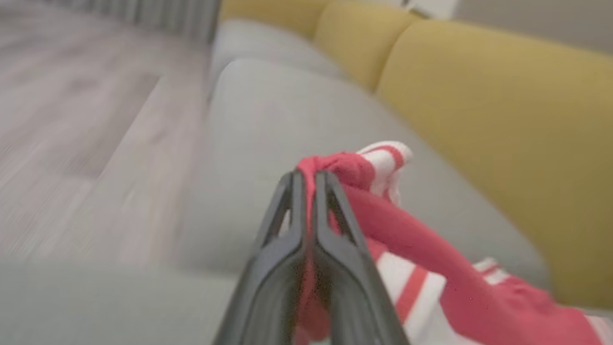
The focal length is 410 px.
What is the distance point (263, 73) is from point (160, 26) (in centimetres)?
250.6

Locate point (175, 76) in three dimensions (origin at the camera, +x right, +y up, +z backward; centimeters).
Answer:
(-71.1, 52.1, -216.9)

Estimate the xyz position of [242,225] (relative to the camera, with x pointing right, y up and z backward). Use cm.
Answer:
(-8.0, -6.6, -51.3)

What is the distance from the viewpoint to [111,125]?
4.672ft

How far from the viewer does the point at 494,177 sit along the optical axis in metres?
0.885

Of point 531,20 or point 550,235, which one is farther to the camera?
point 531,20

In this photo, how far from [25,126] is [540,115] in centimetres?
141.0

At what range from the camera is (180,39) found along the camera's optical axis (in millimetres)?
3078

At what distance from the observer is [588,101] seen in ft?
2.336

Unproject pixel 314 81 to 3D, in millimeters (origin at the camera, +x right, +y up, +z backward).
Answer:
(27, 290, -1266)

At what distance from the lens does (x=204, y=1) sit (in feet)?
10.559

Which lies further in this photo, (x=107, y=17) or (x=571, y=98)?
(x=107, y=17)

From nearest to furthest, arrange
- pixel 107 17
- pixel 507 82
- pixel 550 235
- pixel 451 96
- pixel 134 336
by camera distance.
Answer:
pixel 134 336
pixel 550 235
pixel 507 82
pixel 451 96
pixel 107 17

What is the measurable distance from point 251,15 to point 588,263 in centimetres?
236.0

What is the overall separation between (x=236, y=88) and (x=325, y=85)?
332 mm

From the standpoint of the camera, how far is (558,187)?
731 millimetres

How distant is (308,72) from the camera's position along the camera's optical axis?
54.21 inches

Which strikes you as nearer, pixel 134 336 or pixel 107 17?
pixel 134 336

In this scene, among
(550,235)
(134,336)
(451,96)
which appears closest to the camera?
(134,336)

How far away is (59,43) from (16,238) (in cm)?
170.1

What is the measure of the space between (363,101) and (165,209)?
2.087ft

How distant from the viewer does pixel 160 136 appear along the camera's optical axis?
1446mm

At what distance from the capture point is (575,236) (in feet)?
2.244
